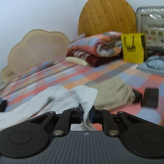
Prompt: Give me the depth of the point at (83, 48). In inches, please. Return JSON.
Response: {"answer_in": 35.2}

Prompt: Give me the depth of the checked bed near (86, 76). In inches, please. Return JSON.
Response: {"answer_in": 26.8}

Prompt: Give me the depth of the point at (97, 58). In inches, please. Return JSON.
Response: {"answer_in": 31.8}

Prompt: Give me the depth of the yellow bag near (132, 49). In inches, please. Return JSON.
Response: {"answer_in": 26.6}

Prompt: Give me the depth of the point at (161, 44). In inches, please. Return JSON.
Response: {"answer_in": 21.0}

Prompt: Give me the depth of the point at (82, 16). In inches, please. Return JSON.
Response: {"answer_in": 56.8}

